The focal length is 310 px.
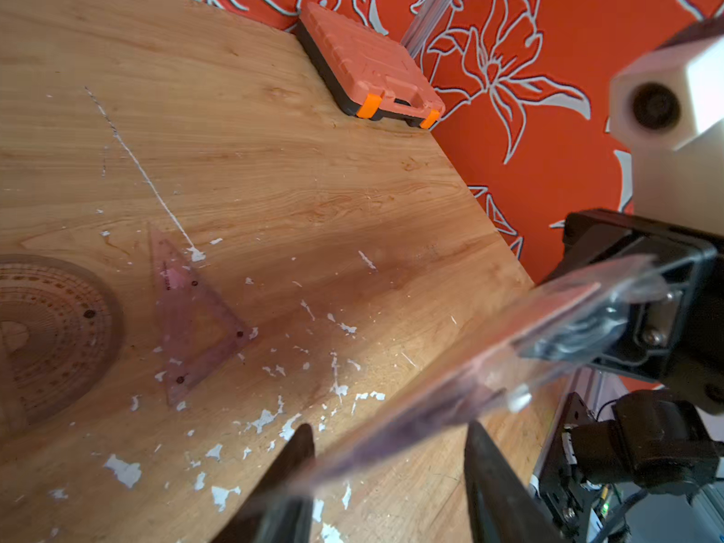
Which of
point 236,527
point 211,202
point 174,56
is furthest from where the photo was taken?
point 174,56

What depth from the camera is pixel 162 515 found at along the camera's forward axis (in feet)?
0.600

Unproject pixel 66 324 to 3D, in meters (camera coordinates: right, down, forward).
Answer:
(-0.177, 0.029, 0.202)

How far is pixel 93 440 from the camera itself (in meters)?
0.184

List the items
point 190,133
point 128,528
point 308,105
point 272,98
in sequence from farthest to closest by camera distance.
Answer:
1. point 308,105
2. point 272,98
3. point 190,133
4. point 128,528

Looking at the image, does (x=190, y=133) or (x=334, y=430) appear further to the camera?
(x=190, y=133)

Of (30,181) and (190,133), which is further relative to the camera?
(190,133)

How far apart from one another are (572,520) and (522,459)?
8.3cm

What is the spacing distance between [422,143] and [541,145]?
9.79 inches

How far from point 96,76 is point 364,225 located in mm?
286

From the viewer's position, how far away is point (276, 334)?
266mm

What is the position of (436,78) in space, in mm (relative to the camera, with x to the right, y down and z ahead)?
(182, -439, 720)

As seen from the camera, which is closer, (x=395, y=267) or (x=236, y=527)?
(x=236, y=527)

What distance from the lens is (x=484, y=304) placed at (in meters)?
0.459

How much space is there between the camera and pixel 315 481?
9.5 centimetres

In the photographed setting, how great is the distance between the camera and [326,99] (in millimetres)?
498

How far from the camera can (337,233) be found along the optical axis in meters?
0.365

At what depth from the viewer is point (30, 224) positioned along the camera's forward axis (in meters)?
0.217

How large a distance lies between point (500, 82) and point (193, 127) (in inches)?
23.92

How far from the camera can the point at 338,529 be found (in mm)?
222

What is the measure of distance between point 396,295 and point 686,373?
26.0 cm

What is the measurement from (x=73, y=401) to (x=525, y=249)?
0.738 meters

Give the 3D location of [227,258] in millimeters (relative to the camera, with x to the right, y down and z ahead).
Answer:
(-115, -11, 277)
